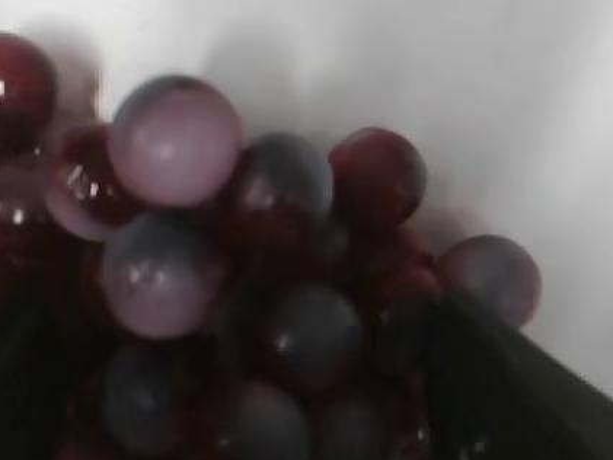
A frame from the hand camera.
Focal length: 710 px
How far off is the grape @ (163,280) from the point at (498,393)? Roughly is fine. 5 cm
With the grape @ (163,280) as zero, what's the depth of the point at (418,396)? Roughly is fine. 3 cm
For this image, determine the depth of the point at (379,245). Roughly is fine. 13 cm
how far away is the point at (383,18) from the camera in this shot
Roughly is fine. 14 cm
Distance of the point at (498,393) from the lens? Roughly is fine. 9 cm
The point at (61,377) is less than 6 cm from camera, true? Nope
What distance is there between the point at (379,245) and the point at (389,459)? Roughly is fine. 4 cm
